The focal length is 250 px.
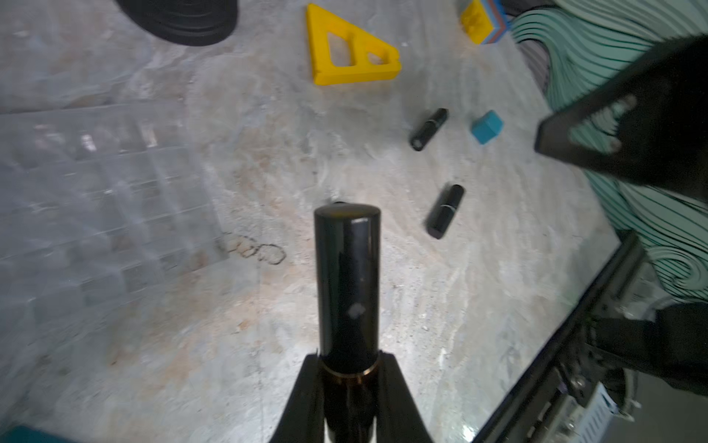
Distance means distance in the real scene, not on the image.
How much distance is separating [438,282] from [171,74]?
34.6cm

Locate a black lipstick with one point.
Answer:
(346, 284)

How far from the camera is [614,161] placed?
137mm

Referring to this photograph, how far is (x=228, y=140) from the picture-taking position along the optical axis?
24.2 centimetres

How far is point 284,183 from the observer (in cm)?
25.4

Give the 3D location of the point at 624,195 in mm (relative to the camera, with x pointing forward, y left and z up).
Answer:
(529, -588, 61)

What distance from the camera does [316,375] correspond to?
79mm

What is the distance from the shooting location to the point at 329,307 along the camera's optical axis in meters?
0.074

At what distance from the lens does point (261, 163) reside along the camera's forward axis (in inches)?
9.81

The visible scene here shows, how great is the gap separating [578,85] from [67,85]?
804 mm

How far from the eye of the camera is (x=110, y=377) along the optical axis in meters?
0.171

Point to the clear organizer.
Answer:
[96,199]

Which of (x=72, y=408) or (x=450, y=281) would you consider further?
(x=450, y=281)

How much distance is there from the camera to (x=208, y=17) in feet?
0.812

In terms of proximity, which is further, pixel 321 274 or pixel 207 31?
pixel 207 31

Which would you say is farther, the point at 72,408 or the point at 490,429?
the point at 490,429

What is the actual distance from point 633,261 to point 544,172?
0.270 m

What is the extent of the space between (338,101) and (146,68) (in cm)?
19.0

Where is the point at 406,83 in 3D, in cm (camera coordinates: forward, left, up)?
(36.1, -8.4, 19.3)
